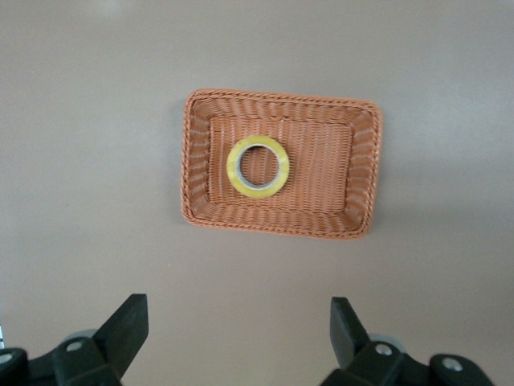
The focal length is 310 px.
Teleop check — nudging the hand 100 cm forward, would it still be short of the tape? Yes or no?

No

